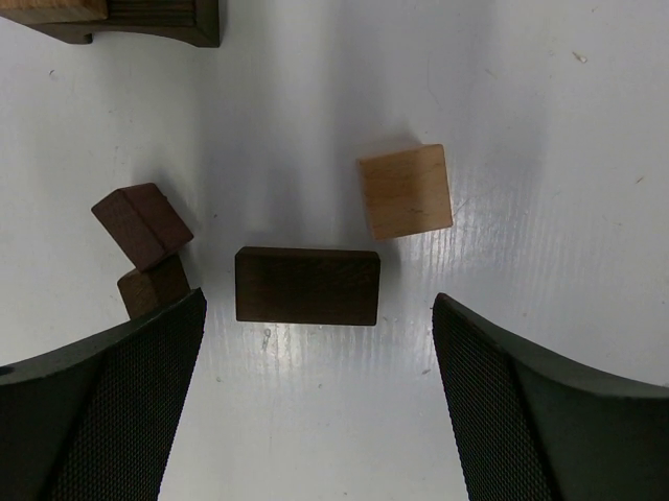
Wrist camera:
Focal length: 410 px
> Which way, right or left, should the view swing so the shot moves off the flat dark brown block at (305, 285) and onto the tan block at (406, 192)?
Right.
> Suppose the flat dark brown block at (305, 285) and the tan block at (406, 192) swapped positions. From the camera's view, which side of the tan block at (406, 192) would the flat dark brown block at (305, 285) sit on, left or right?
Right.
